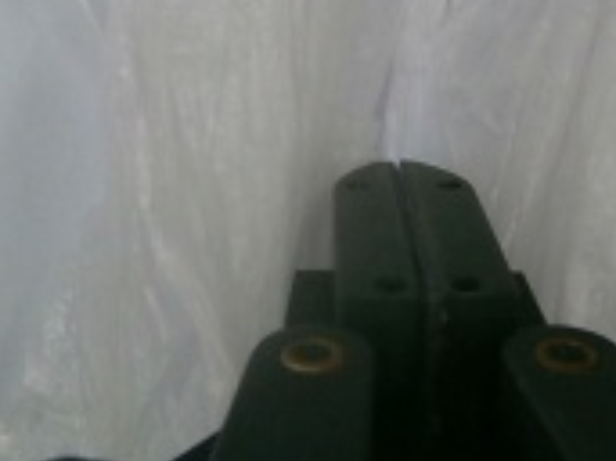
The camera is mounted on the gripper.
proximity winner the spot at <253, 271> vs the spot at <358, 459> = the spot at <358, 459>
the spot at <480, 354>-the spot at <556, 160> closer to camera = the spot at <480, 354>
the spot at <214, 91> camera depth = 11.1 cm
the spot at <556, 160> to the spot at <214, 91> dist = 5.0 cm
the spot at <308, 221> depth estimate = 10.6 cm
